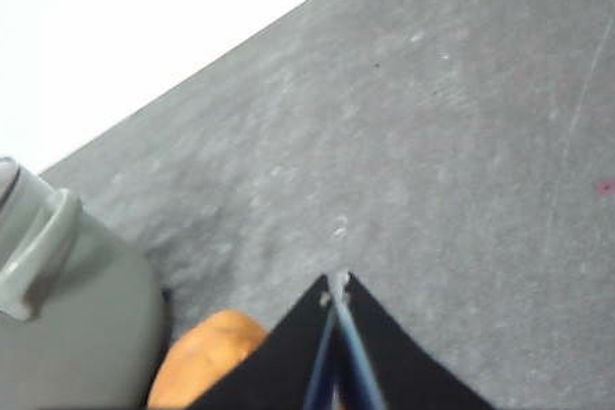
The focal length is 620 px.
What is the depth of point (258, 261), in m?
0.41
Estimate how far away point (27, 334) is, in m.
0.31
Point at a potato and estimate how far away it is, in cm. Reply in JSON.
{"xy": [202, 356], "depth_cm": 25.5}
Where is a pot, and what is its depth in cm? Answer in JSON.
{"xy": [7, 351], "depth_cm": 30.2}
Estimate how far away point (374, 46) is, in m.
0.55
